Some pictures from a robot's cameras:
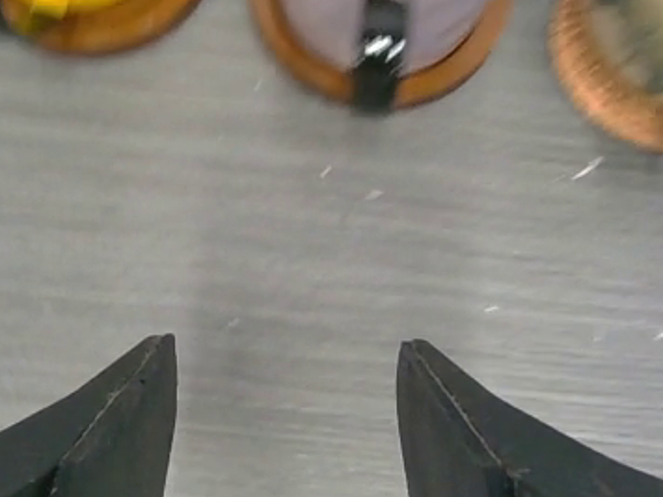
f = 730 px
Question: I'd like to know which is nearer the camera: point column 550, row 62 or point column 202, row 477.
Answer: point column 202, row 477

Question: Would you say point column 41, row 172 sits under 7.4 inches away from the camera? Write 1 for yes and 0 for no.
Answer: 0

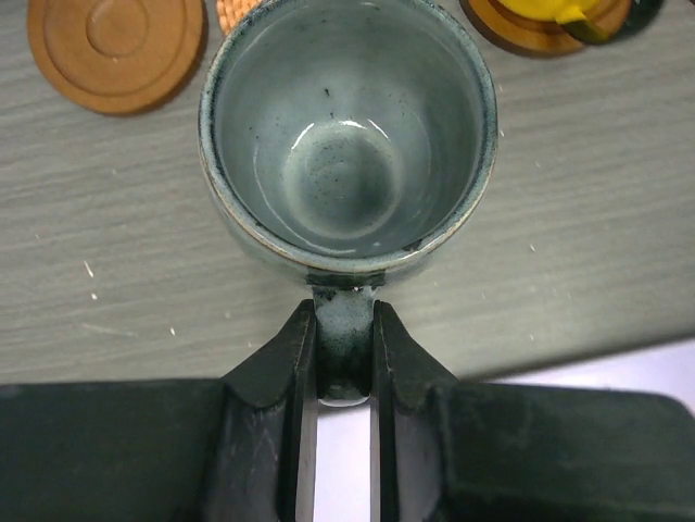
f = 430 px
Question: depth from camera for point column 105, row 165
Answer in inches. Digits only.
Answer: 10.5

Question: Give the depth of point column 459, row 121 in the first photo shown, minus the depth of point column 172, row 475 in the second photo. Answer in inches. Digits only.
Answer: 10.6

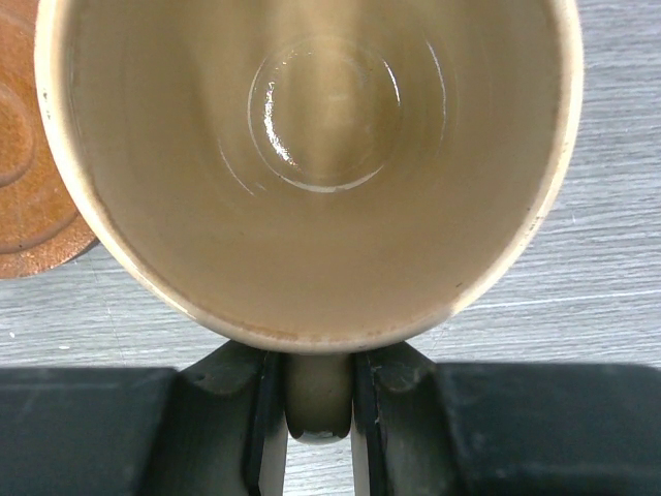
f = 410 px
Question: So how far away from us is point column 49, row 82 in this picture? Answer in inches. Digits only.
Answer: 2.7

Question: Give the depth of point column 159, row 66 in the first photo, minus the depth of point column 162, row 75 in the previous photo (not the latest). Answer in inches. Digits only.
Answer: 2.0

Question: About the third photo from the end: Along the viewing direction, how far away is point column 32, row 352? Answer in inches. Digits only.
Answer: 10.9

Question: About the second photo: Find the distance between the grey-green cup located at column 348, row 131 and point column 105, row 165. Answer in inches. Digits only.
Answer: 7.5

